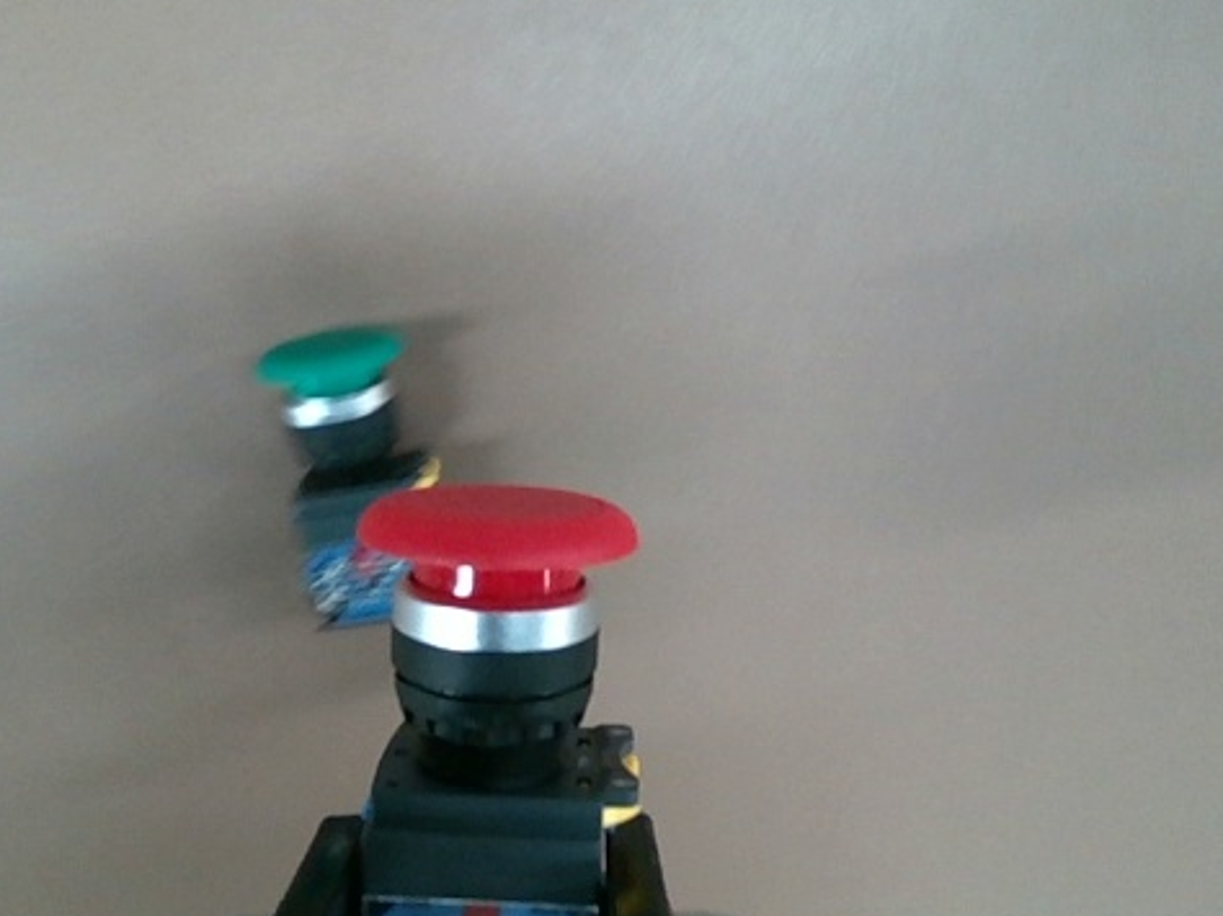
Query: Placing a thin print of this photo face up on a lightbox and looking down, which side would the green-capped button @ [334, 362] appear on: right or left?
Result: Left.
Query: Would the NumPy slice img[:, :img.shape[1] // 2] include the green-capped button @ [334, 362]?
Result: Yes.
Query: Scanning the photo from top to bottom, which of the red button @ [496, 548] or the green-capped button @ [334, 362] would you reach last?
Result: The red button.
